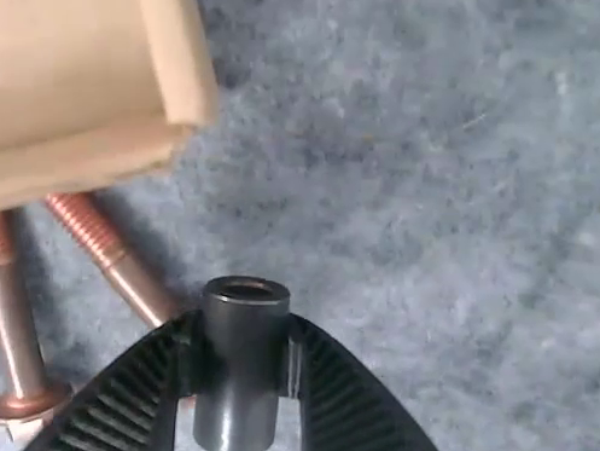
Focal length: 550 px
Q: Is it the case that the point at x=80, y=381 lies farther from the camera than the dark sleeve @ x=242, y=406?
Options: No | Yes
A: Yes
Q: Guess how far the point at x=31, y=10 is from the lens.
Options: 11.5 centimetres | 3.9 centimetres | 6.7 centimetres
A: 11.5 centimetres
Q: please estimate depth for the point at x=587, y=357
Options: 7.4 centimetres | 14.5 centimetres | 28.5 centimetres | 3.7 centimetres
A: 14.5 centimetres
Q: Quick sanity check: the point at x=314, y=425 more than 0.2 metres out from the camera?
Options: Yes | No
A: No
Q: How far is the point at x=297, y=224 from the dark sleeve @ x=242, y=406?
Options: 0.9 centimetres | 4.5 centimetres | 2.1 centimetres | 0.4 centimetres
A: 4.5 centimetres
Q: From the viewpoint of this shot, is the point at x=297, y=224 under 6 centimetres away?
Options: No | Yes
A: No
